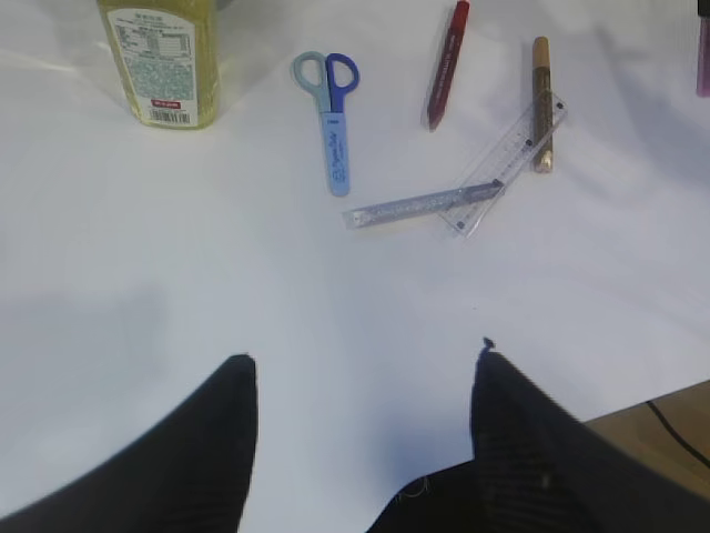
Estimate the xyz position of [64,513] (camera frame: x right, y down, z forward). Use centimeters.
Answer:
(-3.4, 3.1, 6.5)

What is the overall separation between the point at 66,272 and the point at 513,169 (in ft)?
1.116

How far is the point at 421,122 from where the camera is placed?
1.474 feet

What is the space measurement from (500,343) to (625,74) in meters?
0.290

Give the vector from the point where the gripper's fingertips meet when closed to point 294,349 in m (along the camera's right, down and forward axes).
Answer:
(-0.044, 0.038, 0.254)

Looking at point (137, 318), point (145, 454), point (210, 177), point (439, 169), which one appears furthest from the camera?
point (439, 169)

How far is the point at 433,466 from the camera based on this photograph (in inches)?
14.62

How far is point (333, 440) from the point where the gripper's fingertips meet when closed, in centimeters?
26.1

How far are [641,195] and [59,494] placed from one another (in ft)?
1.639

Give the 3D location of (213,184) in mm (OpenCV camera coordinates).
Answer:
(-103, -46, 396)

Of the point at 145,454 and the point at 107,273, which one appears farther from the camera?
the point at 107,273

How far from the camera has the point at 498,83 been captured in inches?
18.79

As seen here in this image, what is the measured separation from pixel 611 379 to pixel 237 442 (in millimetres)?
388

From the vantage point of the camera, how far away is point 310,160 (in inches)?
16.46

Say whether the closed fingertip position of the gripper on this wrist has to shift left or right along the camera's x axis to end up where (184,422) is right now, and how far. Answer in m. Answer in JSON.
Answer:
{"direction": "left", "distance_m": 0.030}

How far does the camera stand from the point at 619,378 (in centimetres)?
42.0

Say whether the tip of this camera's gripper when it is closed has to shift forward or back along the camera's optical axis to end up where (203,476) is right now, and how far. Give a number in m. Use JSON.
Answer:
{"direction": "back", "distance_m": 0.037}

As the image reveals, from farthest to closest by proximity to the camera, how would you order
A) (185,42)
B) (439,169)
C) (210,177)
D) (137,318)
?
(439,169), (210,177), (137,318), (185,42)

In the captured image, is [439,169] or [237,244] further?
[439,169]

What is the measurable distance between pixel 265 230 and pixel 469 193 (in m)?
0.162

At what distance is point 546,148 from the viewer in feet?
1.492

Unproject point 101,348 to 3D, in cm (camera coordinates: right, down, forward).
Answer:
(-16.2, 6.4, 34.9)

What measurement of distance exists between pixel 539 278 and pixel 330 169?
0.606 feet

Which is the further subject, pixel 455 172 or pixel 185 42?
pixel 455 172

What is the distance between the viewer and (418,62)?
0.466 metres

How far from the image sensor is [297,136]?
0.422 meters

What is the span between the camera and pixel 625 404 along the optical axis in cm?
41.5
